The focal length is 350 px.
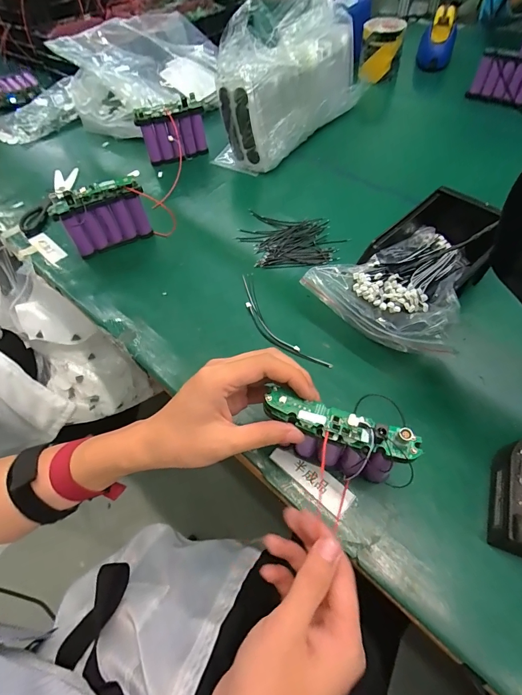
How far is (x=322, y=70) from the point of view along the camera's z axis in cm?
60.6

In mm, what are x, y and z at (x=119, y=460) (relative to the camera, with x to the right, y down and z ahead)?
(-116, 93, 286)

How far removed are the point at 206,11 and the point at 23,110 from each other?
57.7 centimetres

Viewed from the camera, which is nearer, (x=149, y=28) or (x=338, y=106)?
(x=338, y=106)

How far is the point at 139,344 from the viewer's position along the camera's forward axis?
1.392 feet

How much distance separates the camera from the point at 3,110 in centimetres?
88.2

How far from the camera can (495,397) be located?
0.367 meters

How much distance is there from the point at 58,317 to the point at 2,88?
0.791 metres

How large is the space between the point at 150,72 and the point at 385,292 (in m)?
0.699

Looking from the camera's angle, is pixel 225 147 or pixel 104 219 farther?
pixel 225 147

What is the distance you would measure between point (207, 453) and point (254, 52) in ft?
1.943

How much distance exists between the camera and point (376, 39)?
0.750 m

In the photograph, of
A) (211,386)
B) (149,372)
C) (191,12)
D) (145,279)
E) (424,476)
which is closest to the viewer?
(211,386)

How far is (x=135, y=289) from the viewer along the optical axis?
19.05 inches

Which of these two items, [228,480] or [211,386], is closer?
[211,386]

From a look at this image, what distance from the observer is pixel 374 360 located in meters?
0.399

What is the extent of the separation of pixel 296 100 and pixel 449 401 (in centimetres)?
54.2

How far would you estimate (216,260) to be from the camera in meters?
0.496

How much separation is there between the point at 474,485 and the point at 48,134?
103.9cm

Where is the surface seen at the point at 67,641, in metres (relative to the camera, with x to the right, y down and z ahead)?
(-0.213, 0.324, 0.386)

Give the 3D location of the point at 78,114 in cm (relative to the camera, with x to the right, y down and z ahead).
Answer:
(-41.5, -53.0, 79.7)

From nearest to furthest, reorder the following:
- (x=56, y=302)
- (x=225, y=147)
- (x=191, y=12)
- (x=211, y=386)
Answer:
1. (x=211, y=386)
2. (x=56, y=302)
3. (x=225, y=147)
4. (x=191, y=12)

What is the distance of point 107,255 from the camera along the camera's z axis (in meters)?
0.528
